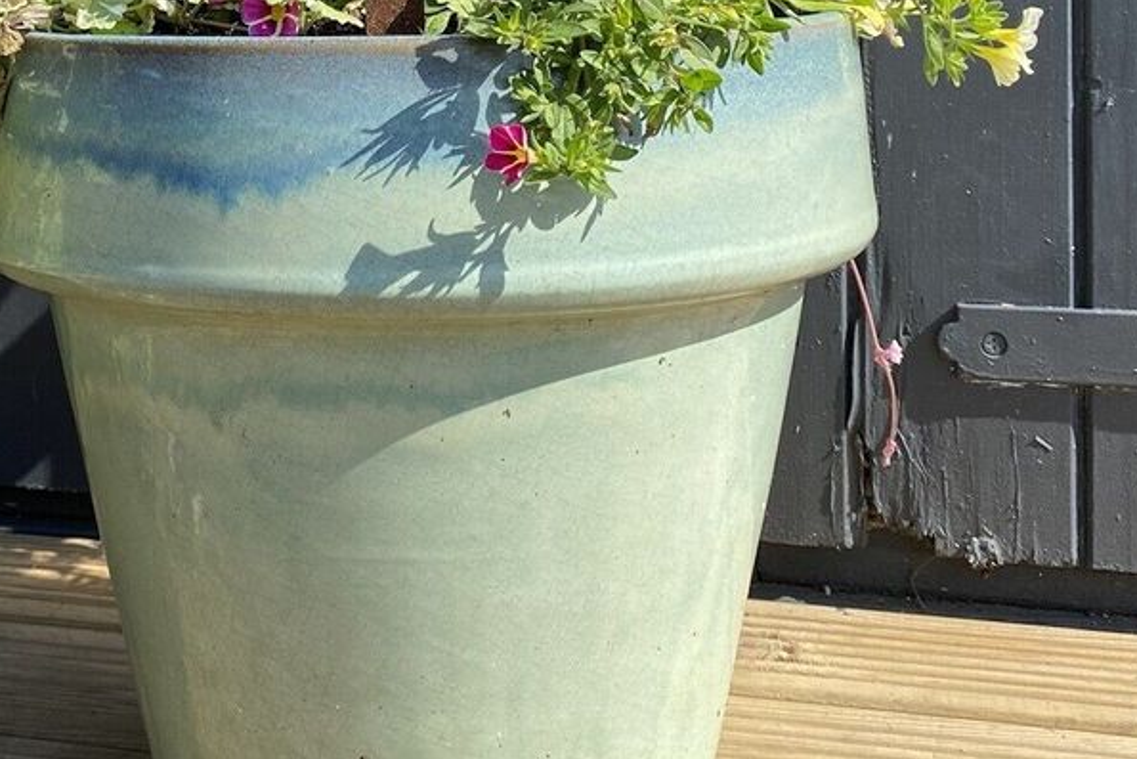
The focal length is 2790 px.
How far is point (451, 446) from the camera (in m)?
0.98
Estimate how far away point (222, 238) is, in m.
0.97
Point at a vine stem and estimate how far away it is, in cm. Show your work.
Pixel: (883, 364)
Edge pixels: (855, 259), (897, 457)
Apparent span = sqrt((897 - 855)**2 + (457 - 259)**2) = 202 px
Physical span ~ 8.8 cm
Distance from the camera = focal length * physical span / apparent span = 2790 * 8.8 / 202 = 121.5 cm
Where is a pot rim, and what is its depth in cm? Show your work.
Pixel: (356, 39)
Edge pixels: (23, 44), (849, 27)
Apparent span = sqrt((849 - 23)**2 + (44 - 27)**2) = 826 px
Physical span ~ 28.9 cm
Distance from the camera = focal length * physical span / apparent span = 2790 * 28.9 / 826 = 97.6 cm
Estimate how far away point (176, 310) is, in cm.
99.5
